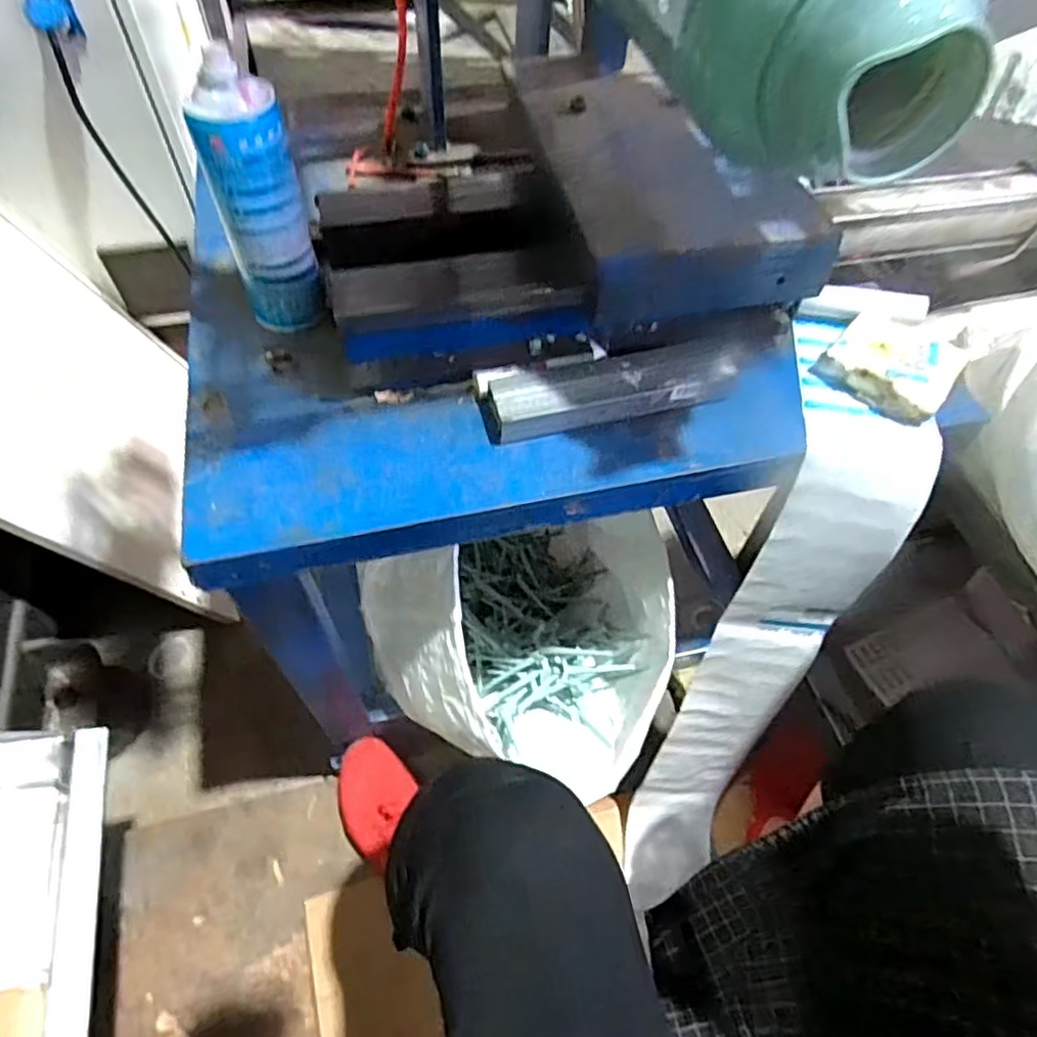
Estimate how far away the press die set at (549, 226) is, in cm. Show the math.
Edge pixels: (329, 304), (821, 203)
Real span ~ 44.7 cm
Span in pixels = sqrt((821 - 329)**2 + (304 - 203)**2) = 502 px
Focal length ~ 660 px
Distance = focal length * real span / span in pixels = 660 * 44.7 / 502 = 58.8 cm
